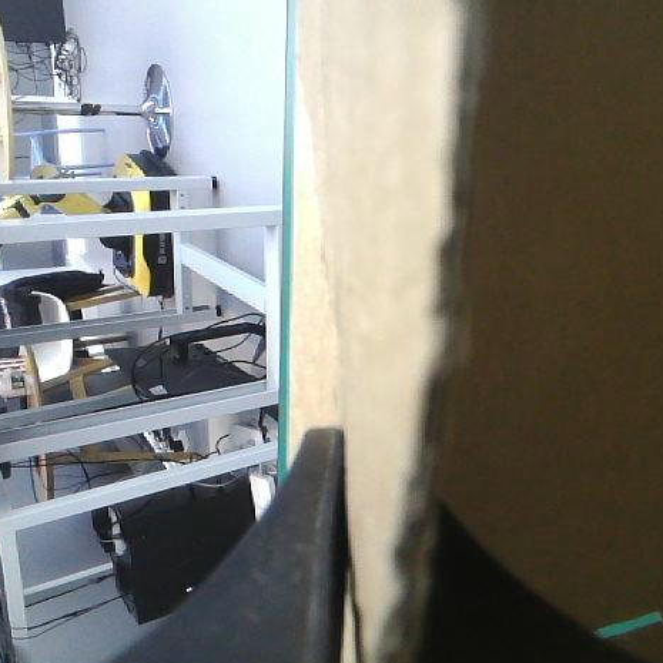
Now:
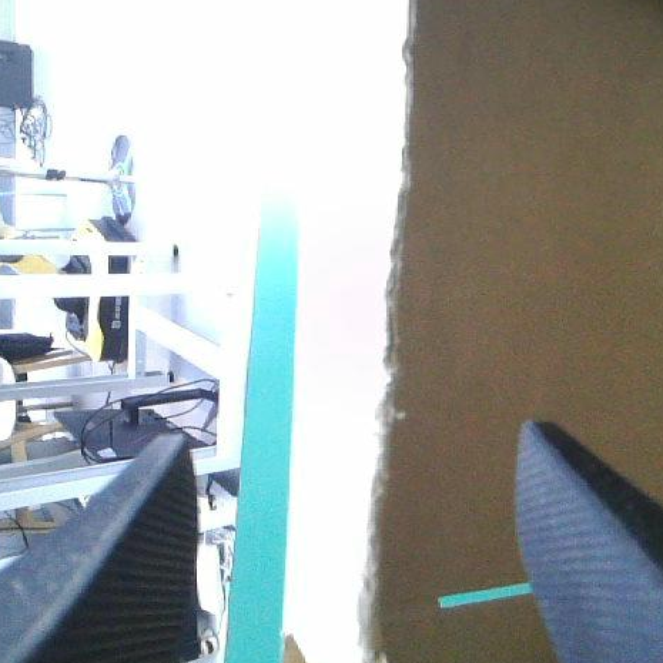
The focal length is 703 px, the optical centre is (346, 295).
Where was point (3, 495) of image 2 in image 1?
[59, 435]
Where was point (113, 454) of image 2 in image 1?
[164, 391]
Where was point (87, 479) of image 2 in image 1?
[142, 417]
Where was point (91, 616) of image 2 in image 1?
on the gripper
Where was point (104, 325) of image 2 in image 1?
[151, 261]
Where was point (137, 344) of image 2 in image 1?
[183, 279]
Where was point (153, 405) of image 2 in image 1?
[202, 340]
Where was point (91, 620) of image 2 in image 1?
on the gripper
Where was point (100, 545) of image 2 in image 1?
on the gripper
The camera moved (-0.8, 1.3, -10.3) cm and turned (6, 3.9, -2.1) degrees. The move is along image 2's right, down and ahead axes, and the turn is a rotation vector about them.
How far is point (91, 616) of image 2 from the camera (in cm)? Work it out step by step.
Same point in image 1: it moves with the camera, so can't triangulate
Estimated depth ~ 7.7 cm
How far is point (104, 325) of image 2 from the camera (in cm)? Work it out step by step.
Same point in image 1: (151, 261)
Lens distortion: small
With the camera's turn undone = (151, 261) rotated by (-6, -3.9, 2.1) degrees = (98, 327)
Parallax in x = 98 - 104 = -6 px, too small to triangulate
Estimated depth ~ 453.2 cm
